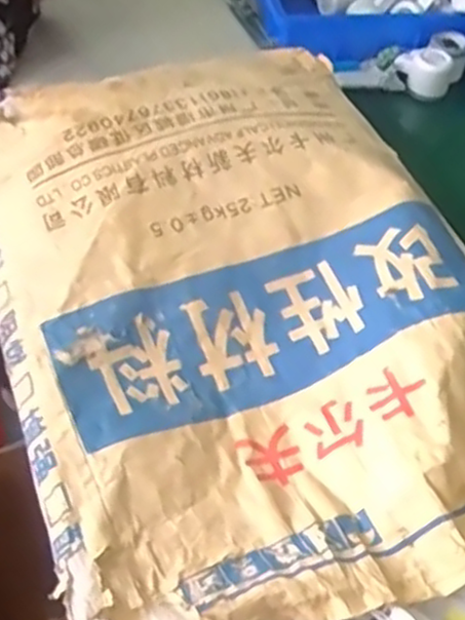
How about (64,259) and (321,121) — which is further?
(321,121)

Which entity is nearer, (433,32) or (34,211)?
(34,211)

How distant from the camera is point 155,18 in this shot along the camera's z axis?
4.399 ft

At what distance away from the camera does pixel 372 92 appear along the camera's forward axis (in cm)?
116.2

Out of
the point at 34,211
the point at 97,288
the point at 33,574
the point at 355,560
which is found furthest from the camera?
the point at 33,574

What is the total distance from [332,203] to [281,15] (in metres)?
0.495

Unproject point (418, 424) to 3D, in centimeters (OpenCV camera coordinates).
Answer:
(15.4, 9.5, 59.4)

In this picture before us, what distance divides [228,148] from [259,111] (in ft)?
0.250

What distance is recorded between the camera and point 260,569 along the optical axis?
54.2 cm

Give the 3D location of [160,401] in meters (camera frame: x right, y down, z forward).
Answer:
(-0.064, 0.084, 0.658)

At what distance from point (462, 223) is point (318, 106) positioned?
496 millimetres

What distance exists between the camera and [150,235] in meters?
0.756

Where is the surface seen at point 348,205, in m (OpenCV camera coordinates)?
(0.122, -0.107, 0.780)

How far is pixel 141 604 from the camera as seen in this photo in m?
0.520

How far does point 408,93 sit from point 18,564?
928mm

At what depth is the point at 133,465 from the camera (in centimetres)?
60.4

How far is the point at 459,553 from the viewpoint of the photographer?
1.738 ft

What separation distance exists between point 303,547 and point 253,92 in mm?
558

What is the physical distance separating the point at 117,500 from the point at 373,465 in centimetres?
21.1

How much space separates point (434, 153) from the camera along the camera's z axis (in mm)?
1224

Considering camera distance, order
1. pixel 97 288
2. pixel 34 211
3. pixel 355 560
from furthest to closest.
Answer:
pixel 34 211
pixel 97 288
pixel 355 560

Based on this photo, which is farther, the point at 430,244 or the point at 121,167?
the point at 121,167

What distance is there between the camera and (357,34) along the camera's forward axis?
1192 mm
